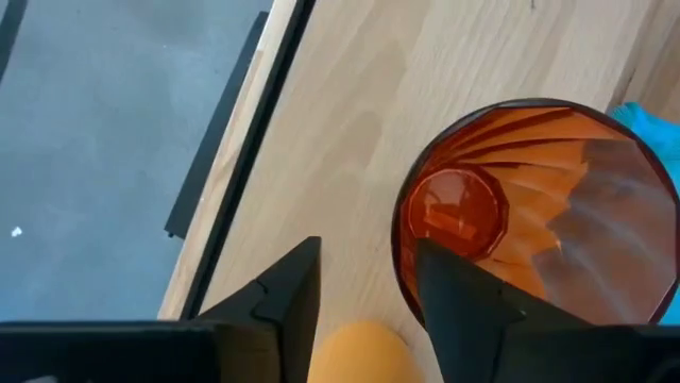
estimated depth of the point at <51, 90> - 120.9 centimeters.
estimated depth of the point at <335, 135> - 22.4 centimeters.
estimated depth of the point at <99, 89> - 118.9 centimeters.
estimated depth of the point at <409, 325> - 22.3 centimeters.
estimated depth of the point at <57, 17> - 120.5 centimeters.
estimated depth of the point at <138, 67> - 117.4 centimeters.
